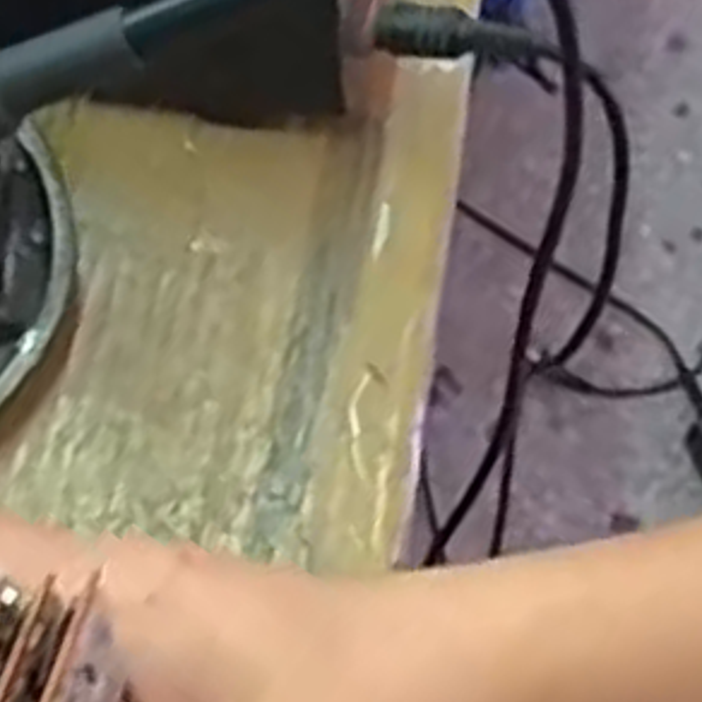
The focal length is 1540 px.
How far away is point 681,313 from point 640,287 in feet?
0.140

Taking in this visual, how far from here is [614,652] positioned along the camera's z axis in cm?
32.4

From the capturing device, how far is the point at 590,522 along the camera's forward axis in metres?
1.282

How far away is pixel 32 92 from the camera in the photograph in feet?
1.210

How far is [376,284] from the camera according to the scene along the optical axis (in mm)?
442

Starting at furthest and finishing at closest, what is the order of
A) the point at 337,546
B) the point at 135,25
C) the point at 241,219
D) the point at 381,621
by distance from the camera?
the point at 241,219, the point at 337,546, the point at 135,25, the point at 381,621

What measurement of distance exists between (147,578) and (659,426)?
107.2 centimetres

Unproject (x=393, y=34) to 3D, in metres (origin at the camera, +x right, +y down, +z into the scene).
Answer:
(0.012, -0.092, 0.441)

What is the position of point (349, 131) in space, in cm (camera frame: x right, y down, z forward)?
(0.0, -6.7, 46.5)

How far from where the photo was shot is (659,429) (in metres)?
1.317

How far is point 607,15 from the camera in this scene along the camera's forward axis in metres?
1.524

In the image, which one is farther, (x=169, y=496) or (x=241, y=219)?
(x=241, y=219)

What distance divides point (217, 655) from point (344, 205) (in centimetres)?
19.7

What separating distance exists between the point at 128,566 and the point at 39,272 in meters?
0.164

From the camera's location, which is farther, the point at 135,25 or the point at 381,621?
the point at 135,25

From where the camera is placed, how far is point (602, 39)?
1527mm

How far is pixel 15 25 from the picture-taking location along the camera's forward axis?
0.440 meters

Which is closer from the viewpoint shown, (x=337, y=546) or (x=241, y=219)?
(x=337, y=546)

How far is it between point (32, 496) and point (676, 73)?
1.234 m

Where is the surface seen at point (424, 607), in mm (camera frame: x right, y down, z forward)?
(15, 53, 323)

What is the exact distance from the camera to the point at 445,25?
1.438 ft

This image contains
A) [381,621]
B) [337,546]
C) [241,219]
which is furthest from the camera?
[241,219]
